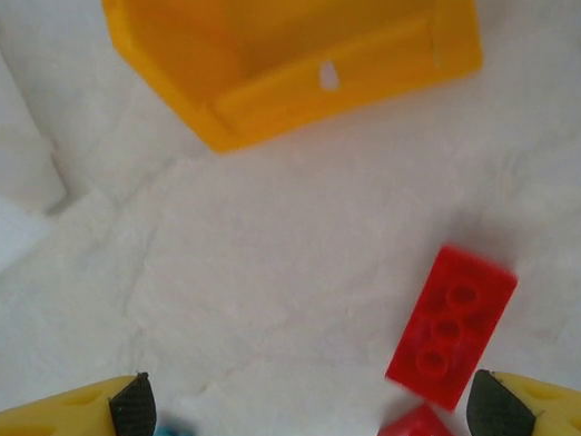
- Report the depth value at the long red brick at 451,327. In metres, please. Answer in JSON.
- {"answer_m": 0.177}
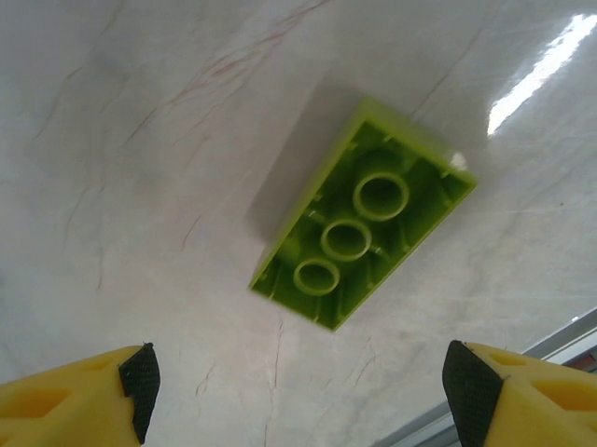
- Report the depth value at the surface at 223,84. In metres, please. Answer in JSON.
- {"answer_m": 0.104}
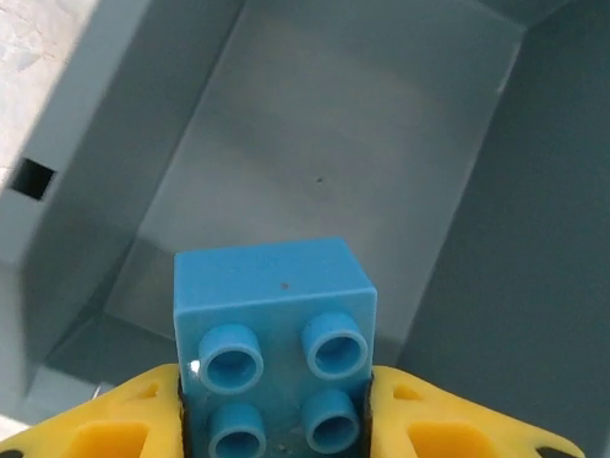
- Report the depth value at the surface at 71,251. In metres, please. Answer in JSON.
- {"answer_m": 0.121}
